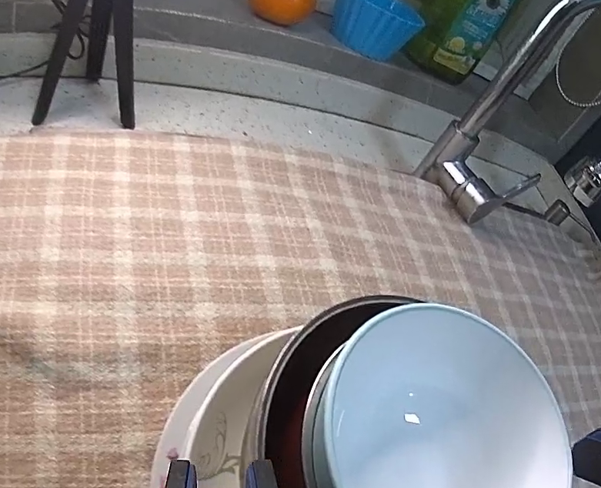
(1) Which is closest to the camera between the faucet seen at (500, 88) and the dark metal bowl seen at (292, 379)?
Solution: dark metal bowl
(2) Compare the soap bottle seen at (469, 25) with the light blue bowl seen at (445, 456): which one is closer to the camera?
Solution: light blue bowl
(3) The tripod seen at (99, 33) — depth? Give it in inches. Round it. Just the number.
Solution: 15
(4) How far back from the lens is the spot at (308, 461)? Give it in inches. Round it. Just the number.
Solution: 5
